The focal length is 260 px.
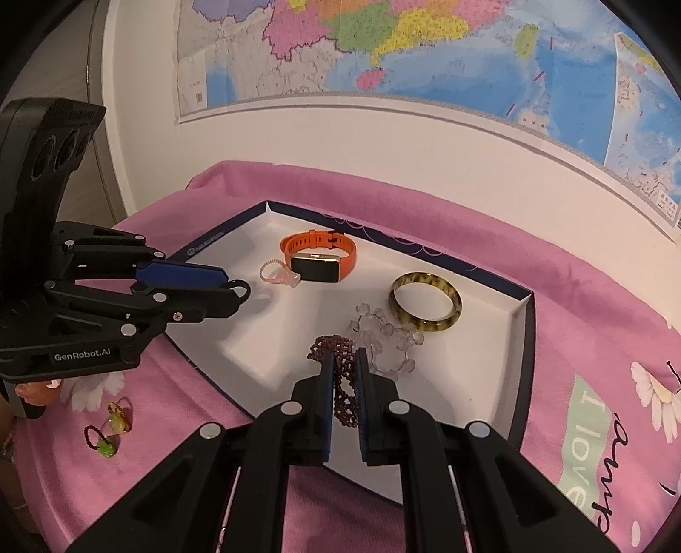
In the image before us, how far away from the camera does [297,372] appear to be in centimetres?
16.3

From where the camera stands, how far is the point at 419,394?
5.99 inches

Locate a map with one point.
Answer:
[426,51]

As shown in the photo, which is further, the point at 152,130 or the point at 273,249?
the point at 152,130

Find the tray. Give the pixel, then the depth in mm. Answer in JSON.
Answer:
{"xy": [490, 383], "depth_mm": 155}

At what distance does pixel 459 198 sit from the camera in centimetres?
26.7

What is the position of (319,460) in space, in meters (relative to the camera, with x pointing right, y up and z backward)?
(-0.007, -0.050, -0.067)

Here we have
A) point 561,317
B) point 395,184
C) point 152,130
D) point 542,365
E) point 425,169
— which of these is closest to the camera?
point 542,365

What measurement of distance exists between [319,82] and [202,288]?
307 mm

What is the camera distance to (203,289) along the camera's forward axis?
0.412ft

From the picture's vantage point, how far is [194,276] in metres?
0.14

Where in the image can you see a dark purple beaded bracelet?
(336, 347)

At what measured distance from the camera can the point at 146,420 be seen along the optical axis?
12.5cm

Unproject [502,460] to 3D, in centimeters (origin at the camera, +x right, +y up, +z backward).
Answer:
(4.5, -4.6, -5.2)

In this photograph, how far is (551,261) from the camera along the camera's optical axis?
218 millimetres

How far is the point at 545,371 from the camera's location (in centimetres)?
15.5

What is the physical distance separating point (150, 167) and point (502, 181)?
0.98 m

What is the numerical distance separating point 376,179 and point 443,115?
0.12 m

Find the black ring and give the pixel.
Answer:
(239, 292)

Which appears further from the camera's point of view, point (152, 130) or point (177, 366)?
point (152, 130)

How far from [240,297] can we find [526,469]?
0.515 ft
